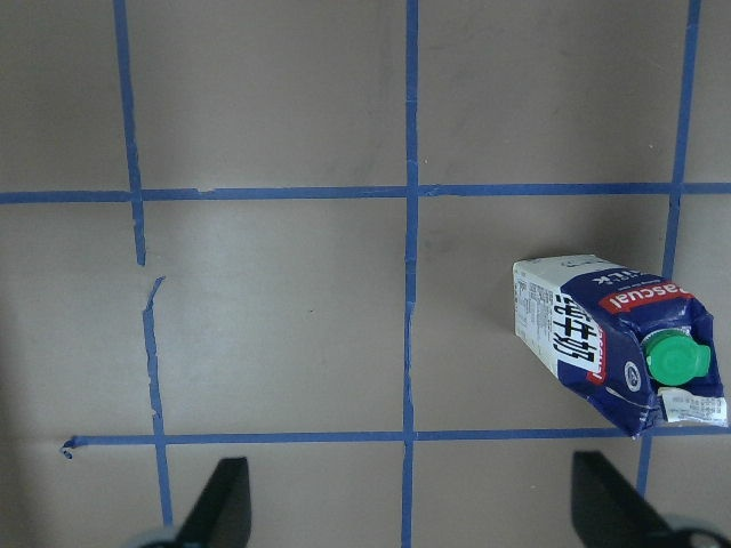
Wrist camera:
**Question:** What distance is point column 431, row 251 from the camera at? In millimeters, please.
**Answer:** approx. 485 millimeters

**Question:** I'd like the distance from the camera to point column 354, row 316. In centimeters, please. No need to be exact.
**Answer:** approx. 50 centimeters

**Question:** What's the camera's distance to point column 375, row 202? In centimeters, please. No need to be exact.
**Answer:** approx. 48 centimeters

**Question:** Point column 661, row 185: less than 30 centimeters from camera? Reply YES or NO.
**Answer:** NO

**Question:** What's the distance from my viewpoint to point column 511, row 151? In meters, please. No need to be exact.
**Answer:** approx. 0.47 meters

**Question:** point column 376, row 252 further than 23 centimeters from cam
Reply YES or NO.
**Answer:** YES

